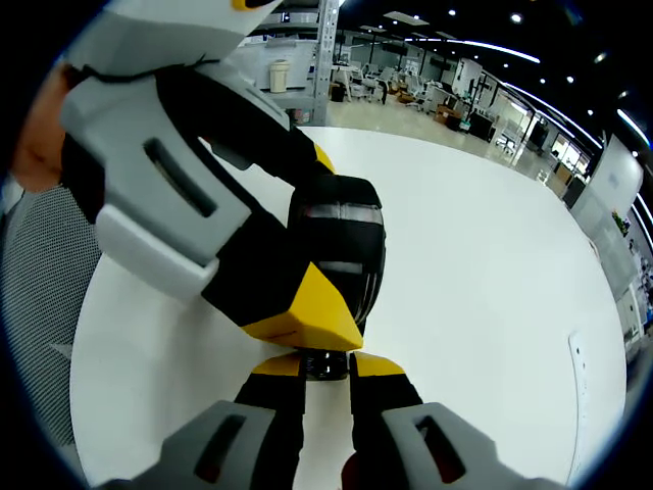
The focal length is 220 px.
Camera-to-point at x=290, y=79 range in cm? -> 72.1 cm.
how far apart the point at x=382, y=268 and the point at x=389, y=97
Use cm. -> 542.3 cm.
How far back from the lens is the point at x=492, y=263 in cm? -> 19.0 cm.
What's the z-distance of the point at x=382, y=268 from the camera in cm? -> 8.7 cm.
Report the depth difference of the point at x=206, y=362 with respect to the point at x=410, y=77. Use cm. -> -344.6 cm.
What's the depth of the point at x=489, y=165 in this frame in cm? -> 38.8 cm.
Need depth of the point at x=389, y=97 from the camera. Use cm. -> 393.6 cm.
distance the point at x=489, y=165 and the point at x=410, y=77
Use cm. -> 522.3 cm.
